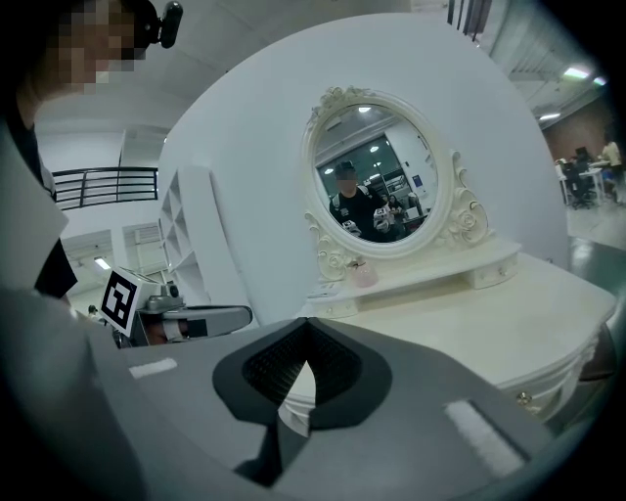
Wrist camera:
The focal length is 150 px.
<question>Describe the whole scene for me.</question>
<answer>A dark gripper points toward a cream-coloured dressing table with an ornate mirror, set in front of a white wall. A person stands close by at the left, and there are white shelves and a black railing behind. More people can be seen in the background on the right, in what looks like a large indoor workspace.</answer>
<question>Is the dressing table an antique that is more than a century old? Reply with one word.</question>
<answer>Unknown</answer>
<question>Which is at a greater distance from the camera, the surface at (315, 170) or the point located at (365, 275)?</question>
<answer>The surface at (315, 170)</answer>
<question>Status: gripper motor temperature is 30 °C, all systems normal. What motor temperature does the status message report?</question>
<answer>30 °C</answer>
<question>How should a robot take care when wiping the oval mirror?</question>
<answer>Wipe the glass gently with a soft cloth and avoid pressing hard on the carved frame.</answer>
